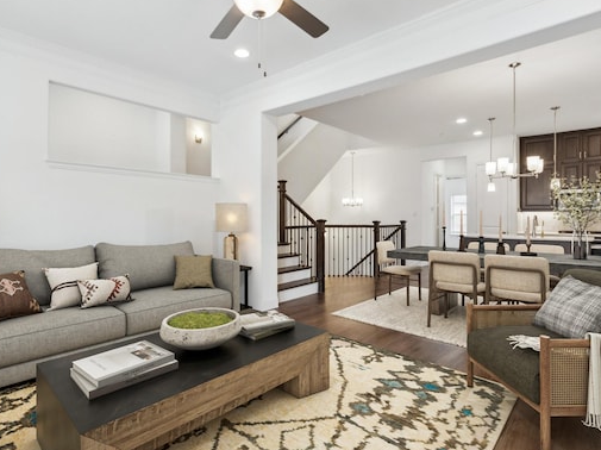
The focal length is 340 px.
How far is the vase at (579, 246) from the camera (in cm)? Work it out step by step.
Opposite edges: (579, 230), (579, 260)
Real size ~ 31.1 cm
Size in the image = 260 - 230 = 30 px
Depth = focal length * real size / size in the image = 340 * 31.1 / 30 = 352.5 cm
